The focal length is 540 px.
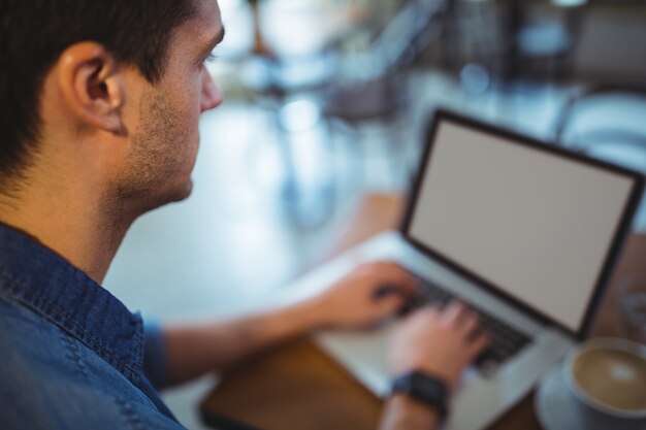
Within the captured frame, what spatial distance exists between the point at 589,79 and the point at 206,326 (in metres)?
3.80

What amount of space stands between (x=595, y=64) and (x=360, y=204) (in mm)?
3313

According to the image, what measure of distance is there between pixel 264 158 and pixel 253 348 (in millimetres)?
2506

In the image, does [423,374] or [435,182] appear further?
[435,182]

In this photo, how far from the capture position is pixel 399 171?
299 centimetres

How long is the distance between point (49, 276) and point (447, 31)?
12.6 feet

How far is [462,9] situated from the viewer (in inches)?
153

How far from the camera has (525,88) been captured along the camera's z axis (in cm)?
378

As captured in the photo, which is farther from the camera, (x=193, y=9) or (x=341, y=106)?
(x=341, y=106)

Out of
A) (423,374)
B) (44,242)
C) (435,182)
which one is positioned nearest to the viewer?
(44,242)

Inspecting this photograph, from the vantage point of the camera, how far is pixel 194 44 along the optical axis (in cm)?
50

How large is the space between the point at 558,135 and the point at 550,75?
2.78 m

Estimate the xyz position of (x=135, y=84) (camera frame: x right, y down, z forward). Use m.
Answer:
(-0.16, -0.11, 0.47)

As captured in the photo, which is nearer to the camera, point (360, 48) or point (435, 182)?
point (435, 182)

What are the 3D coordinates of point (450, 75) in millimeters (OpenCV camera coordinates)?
(968, -1058, 4117)

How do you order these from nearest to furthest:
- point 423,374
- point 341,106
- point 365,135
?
point 423,374
point 341,106
point 365,135

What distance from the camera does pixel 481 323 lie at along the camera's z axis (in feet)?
2.80

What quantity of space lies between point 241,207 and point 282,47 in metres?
0.82

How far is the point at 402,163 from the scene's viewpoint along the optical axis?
3061 mm

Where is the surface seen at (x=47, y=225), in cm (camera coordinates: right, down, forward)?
(-24, 1, 47)

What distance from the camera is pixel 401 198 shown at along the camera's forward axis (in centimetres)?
126

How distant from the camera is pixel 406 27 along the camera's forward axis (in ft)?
11.7

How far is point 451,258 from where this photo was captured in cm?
94
